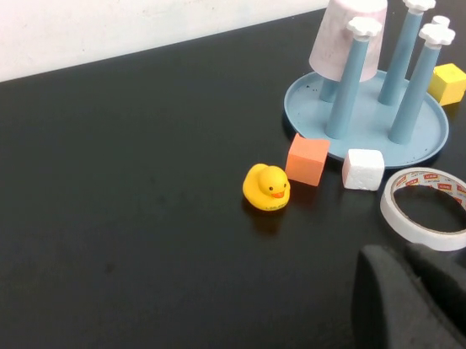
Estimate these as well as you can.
[request] From the yellow duck at <266, 188> to the orange block at <307, 154>: what is the 3D move in camera-relative left/right, up/down and forward/back?
[reply] 4.6 centimetres to the right, then 3.2 centimetres up, then 3.2 centimetres forward
[request] Taking the yellow duck as the reference point, is the white block at <364, 163> to the right or to the left in the picture?
[reply] right
[request] Is the yellow duck narrower than a width of 3 centimetres?
[reply] no
[request] Looking at the gripper camera image, is the white block at <364, 163> wider than 8 centimetres?
[reply] no
[request] Is the orange block at <307, 154> too wide for the fingers, given they open to 1.7 centimetres?
[reply] yes
